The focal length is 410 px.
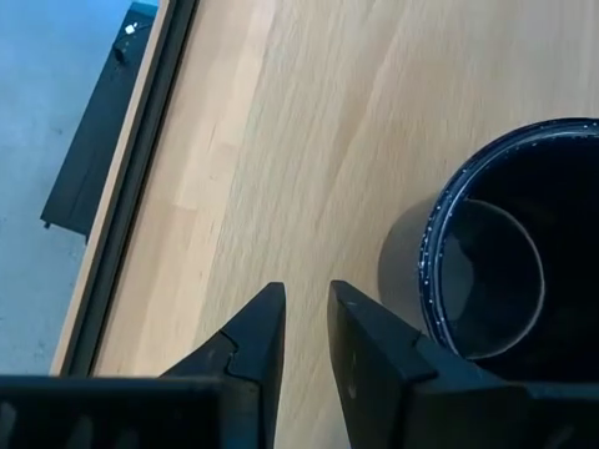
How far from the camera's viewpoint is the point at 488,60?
0.777ft

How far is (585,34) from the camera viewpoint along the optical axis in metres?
0.243

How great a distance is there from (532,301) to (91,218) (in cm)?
65.9

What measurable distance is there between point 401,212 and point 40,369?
3.994 feet

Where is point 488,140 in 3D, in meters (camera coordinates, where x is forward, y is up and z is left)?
(0.230, 0.046, -0.104)

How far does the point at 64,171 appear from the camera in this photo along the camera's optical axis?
700 millimetres

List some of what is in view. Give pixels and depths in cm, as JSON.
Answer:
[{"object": "black mug", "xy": [523, 281], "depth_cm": 20.9}]

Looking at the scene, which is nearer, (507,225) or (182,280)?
(507,225)

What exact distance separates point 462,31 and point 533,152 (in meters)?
0.129

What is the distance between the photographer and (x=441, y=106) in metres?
0.231

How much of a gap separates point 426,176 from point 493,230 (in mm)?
43

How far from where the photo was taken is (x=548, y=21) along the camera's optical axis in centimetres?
24.1

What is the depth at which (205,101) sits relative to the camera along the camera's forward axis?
0.373 metres

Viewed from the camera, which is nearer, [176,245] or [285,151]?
[285,151]

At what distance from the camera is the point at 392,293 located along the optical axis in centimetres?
21.3

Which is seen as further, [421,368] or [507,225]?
[507,225]

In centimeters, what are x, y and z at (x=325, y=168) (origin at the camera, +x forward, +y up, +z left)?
(22.1, 3.0, -1.3)

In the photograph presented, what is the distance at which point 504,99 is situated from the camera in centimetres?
23.4
